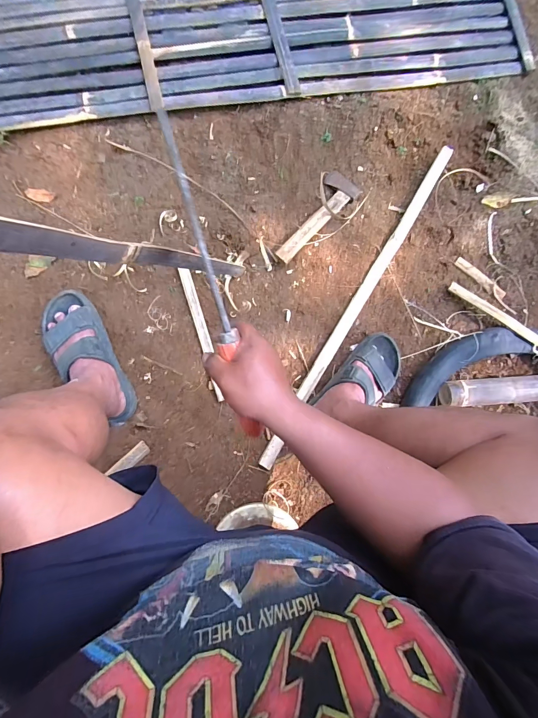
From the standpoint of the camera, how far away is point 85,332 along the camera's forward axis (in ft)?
2.300

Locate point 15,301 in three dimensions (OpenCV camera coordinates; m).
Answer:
(-0.552, -0.125, 0.756)

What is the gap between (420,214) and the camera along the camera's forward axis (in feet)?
2.818

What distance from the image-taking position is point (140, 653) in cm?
20.5

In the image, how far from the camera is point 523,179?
89.3 centimetres

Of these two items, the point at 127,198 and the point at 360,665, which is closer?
the point at 360,665

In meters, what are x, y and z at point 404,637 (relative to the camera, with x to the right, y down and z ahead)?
(0.073, 0.150, 0.187)

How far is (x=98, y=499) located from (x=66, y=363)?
430mm

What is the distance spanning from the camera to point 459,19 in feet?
2.996

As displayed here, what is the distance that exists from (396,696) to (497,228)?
1013 millimetres

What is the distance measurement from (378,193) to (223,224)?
39.3 centimetres

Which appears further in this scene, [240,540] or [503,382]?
[503,382]

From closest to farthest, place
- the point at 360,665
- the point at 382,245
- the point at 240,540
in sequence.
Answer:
the point at 360,665 → the point at 240,540 → the point at 382,245

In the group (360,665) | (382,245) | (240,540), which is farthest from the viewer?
(382,245)

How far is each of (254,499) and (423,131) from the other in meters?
0.994

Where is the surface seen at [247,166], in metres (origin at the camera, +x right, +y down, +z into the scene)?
(-0.053, -0.466, 0.841)

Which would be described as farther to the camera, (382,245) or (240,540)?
(382,245)

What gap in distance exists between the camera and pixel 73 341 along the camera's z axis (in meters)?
0.695

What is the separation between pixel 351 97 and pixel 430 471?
0.946m

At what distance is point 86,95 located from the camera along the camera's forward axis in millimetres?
805

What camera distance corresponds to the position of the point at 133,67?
824 mm

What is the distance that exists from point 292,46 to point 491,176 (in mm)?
598

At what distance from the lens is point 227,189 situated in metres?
0.836
